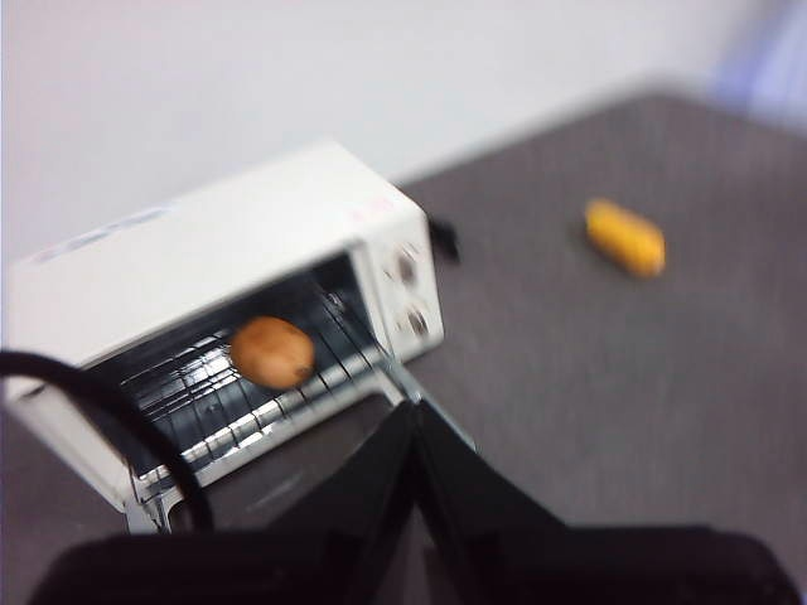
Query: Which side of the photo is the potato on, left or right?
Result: left
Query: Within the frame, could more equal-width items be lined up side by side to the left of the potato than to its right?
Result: no
